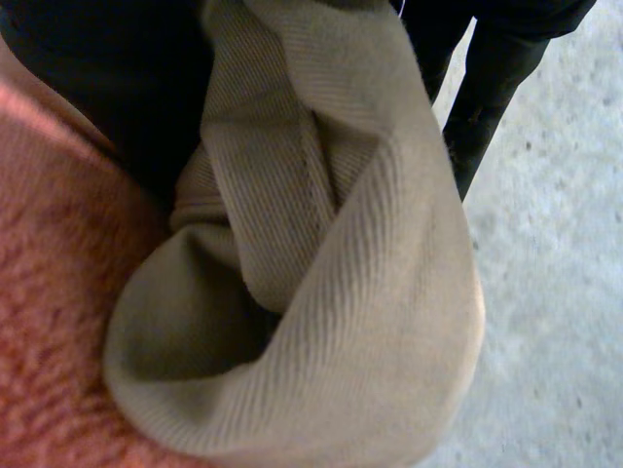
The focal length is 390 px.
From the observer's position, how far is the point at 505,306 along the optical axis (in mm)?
474

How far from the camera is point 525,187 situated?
0.478 metres

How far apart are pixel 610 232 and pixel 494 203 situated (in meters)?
0.144

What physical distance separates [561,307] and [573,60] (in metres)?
0.310

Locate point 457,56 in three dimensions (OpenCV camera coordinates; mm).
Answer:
(193, -226, 493)

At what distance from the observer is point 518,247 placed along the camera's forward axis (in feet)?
1.561

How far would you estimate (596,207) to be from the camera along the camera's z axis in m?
0.470

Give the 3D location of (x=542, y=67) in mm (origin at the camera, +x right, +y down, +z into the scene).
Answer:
(298, -207, 482)

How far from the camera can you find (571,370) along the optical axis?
464 mm

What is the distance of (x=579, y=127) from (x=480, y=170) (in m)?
0.134

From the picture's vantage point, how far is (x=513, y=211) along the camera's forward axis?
47.8 centimetres

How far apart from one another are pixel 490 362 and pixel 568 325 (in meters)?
0.106

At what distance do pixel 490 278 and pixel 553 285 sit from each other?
77 mm

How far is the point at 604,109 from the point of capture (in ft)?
1.555

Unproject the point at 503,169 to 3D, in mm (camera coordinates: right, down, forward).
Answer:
(247, -78, 481)

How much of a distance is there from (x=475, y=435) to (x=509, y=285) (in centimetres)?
19.0

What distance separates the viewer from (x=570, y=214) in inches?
18.59

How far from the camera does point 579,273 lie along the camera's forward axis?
46.8cm
